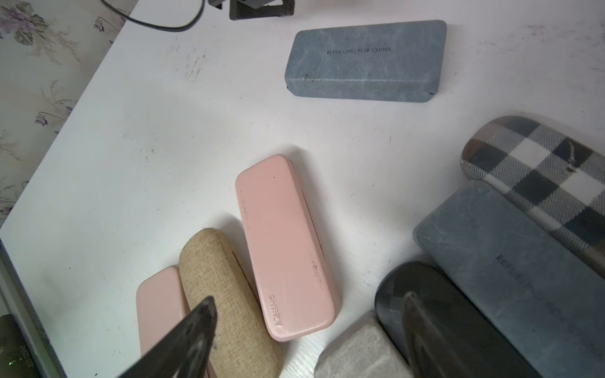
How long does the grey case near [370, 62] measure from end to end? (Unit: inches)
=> about 6.1 inches
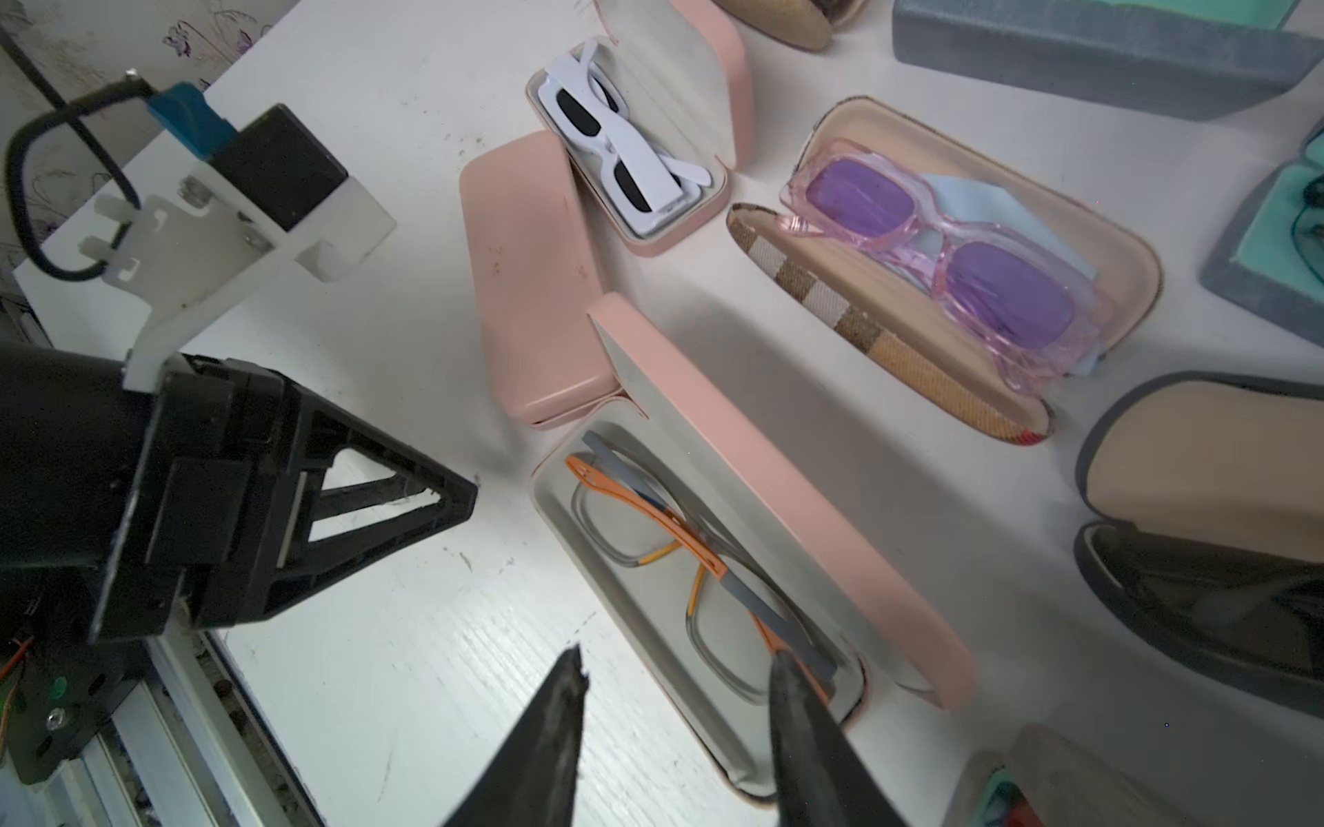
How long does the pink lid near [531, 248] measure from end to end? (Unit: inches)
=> about 6.6 inches
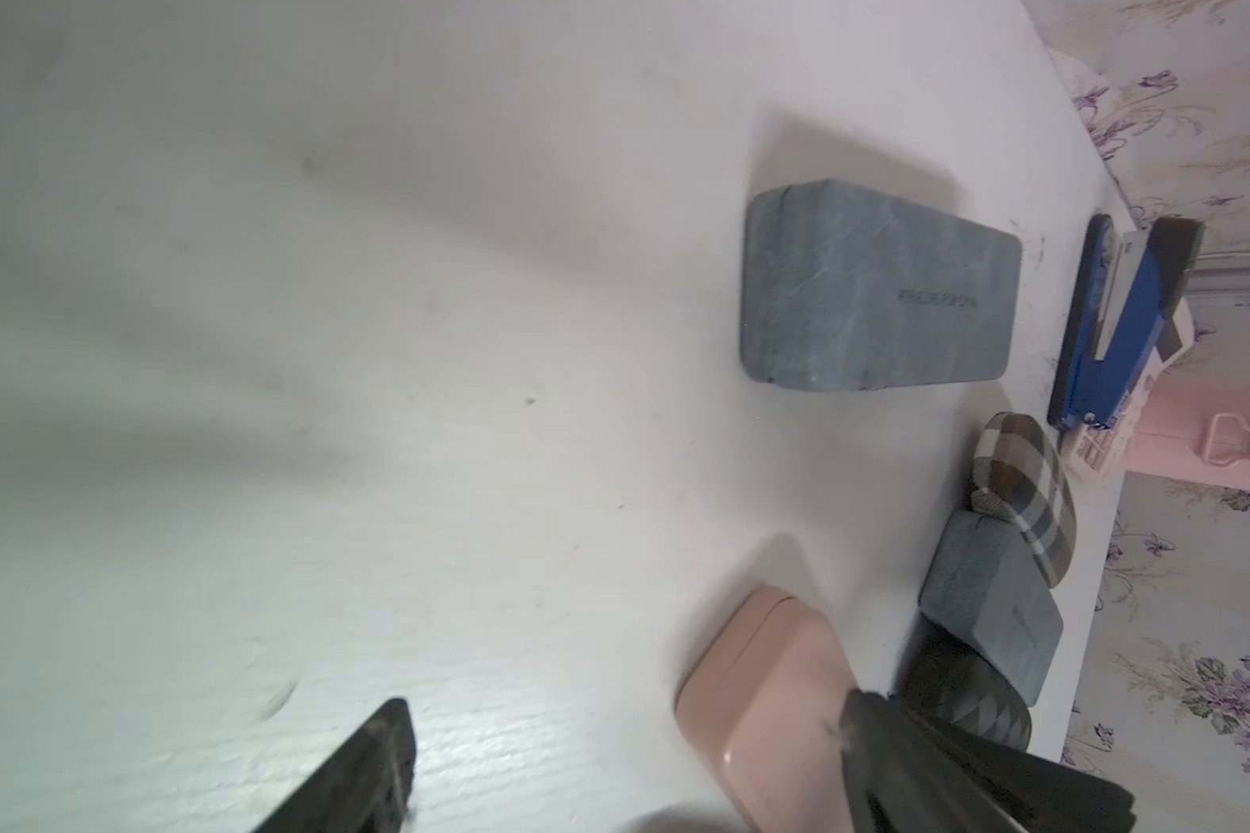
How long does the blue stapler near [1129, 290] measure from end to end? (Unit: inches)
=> about 5.5 inches
